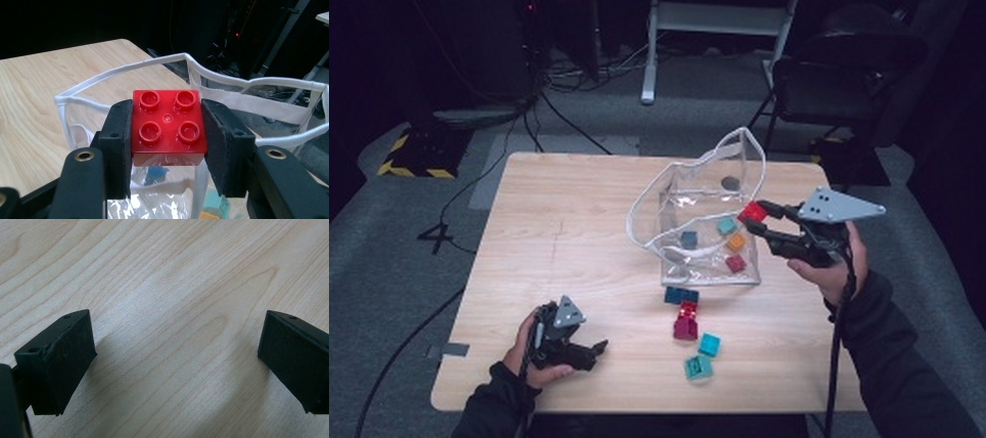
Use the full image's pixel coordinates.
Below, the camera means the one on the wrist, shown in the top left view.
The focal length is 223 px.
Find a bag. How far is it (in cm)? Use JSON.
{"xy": [198, 80], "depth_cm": 29.8}
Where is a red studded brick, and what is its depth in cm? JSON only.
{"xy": [166, 128], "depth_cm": 9.7}
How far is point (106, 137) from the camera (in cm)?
7.2
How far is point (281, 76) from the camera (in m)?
1.936
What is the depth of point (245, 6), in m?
1.880
